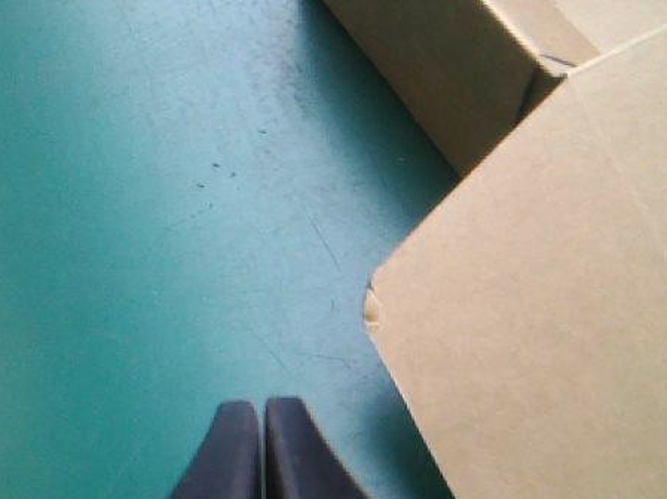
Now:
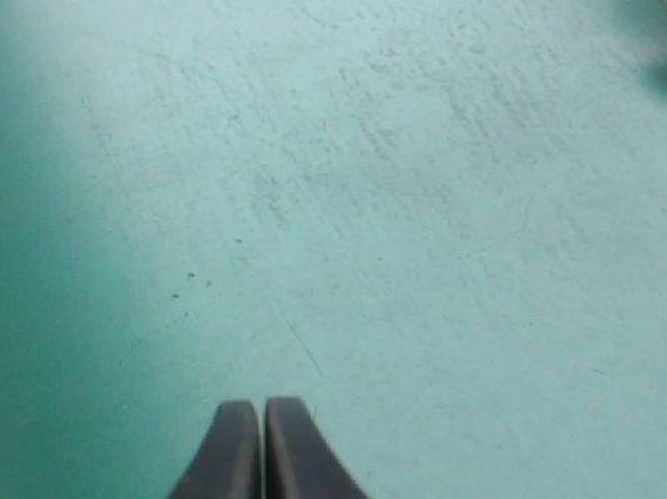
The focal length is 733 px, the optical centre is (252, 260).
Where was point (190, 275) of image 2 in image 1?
[215, 165]
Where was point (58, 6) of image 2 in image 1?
out of view
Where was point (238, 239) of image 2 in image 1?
[262, 130]
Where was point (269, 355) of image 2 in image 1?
[290, 249]
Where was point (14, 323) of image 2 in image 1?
[45, 205]
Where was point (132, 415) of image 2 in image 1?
[162, 300]
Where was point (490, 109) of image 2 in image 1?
out of view
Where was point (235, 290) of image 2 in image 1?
[259, 182]
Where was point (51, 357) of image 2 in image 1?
[83, 240]
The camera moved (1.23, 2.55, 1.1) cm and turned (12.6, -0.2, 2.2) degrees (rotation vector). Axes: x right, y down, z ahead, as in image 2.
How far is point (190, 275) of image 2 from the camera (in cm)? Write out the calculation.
In image 1: (215, 165)
Lens distortion: small
Without the rotation = (215, 165) rotated by (-12.6, 0.2, -2.2) degrees = (217, 328)
Parallax in y = 328 - 275 = 53 px
Pixels from centre = 328 - 260 = 68 px
Depth = (focal length * move down - pixels from centre * move ahead) / parallax = (733 * 2.55 - 68 * 1.1) / 53 = (1869.15 - 74.8) / 53 = 1794.35 / 53 = 33.9 cm
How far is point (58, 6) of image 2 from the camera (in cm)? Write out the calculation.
In image 1: out of view, so can't triangulate
Depth ≈ 49.1 cm
